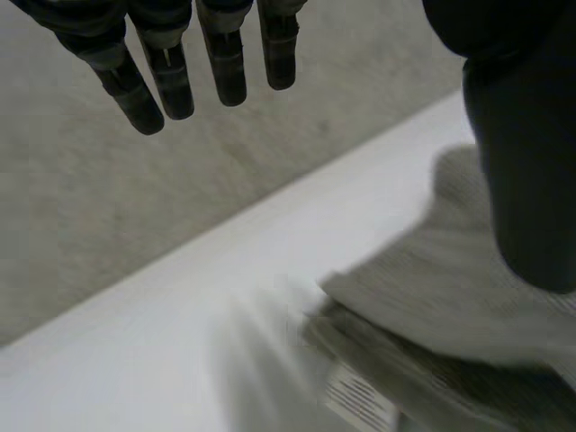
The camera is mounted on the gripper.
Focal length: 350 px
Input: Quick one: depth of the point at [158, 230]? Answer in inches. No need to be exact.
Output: That's 25in.
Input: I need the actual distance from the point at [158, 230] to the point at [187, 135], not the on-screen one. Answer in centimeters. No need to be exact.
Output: Around 18cm, point to point.
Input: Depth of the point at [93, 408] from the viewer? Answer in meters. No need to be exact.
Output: Around 0.30m.
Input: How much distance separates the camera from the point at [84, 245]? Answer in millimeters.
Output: The camera is 589mm from the point at [84, 245].
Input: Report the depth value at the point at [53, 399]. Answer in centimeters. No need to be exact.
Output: I'd say 34cm.
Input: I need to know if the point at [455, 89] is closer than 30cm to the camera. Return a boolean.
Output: False
